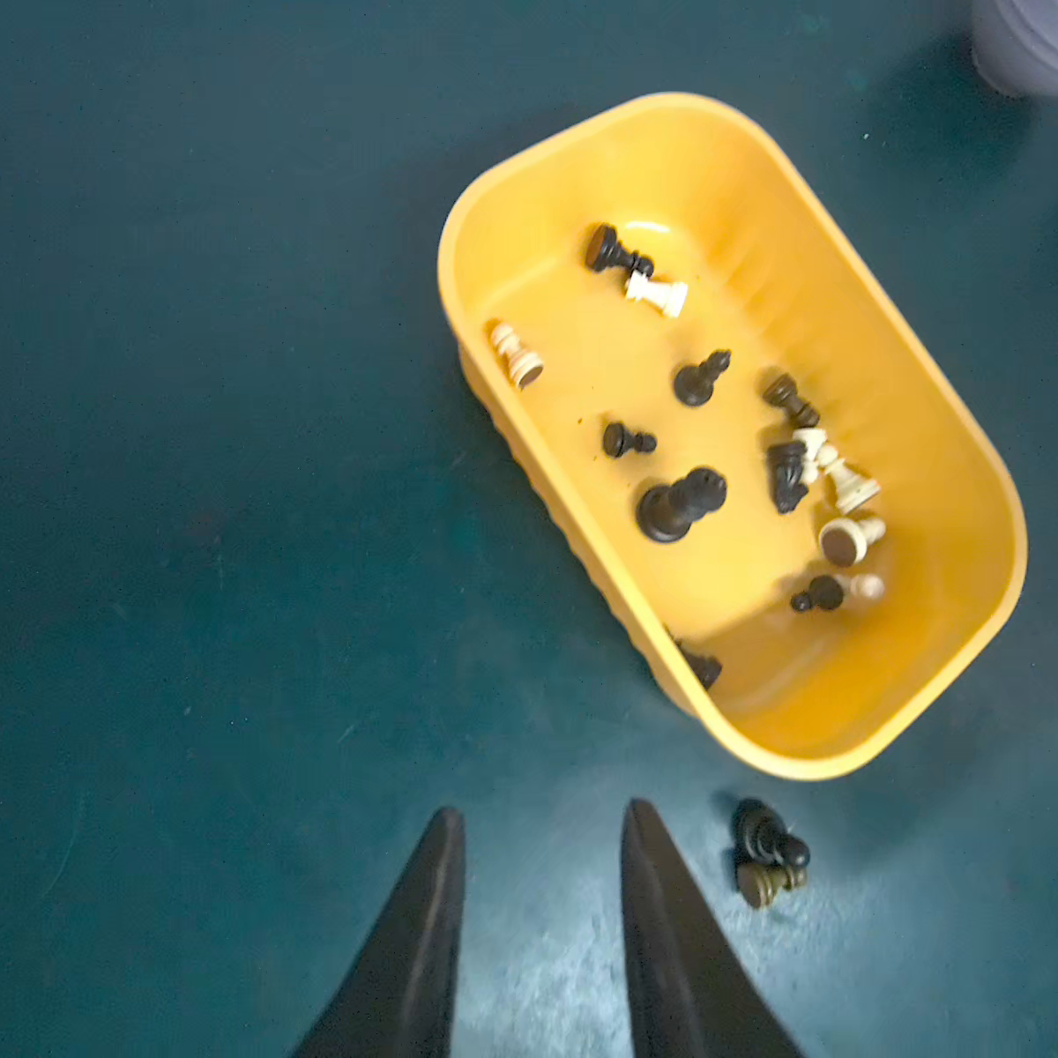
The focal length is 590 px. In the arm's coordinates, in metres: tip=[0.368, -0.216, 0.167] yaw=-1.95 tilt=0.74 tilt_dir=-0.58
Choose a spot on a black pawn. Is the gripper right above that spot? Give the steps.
Black pawn: pixel (693, 383)
Where the gripper would land: (475, 747)
Gap right in the picture ≈ 0.099 m
Gap up in the picture ≈ 0.151 m
Picture right, in the arm's axes = (cos(yaw), sin(yaw)) = (cos(-1.95), sin(-1.95)) = (-0.370, -0.929)
Picture up, in the arm's axes = (-sin(yaw), cos(yaw)) = (0.929, -0.370)
Move = gap right * picture right + gap up * picture up = 0.099 * (-0.370, -0.929) + 0.151 * (0.929, -0.370) = (0.104, -0.148) m
Target = tip + move = (0.368, -0.216) + (0.104, -0.148) = (0.472, -0.364) m
Length of the move = sqrt(0.104^2 + (-0.148)^2) = 0.181 m
Lined up (within 0.02 m)? 0.181 >= 0.02, so no
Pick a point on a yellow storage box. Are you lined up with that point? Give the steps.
Yellow storage box: pixel (669, 167)
Where the gripper would land: (475, 747)
Gap right in the picture ≈ 0.082 m
Gap up in the picture ≈ 0.238 m
Picture right, in the arm's axes = (cos(yaw), sin(yaw)) = (cos(-1.95), sin(-1.95)) = (-0.370, -0.929)
Picture up, in the arm's axes = (-sin(yaw), cos(yaw)) = (0.929, -0.370)
Move = gap right * picture right + gap up * picture up = 0.082 * (-0.370, -0.929) + 0.238 * (0.929, -0.370) = (0.191, -0.164) m
Target = tip + move = (0.368, -0.216) + (0.191, -0.164) = (0.559, -0.380) m
Length of the move = sqrt(0.191^2 + (-0.164)^2) = 0.252 m
Lined up (within 0.02 m)? 0.252 >= 0.02, so no
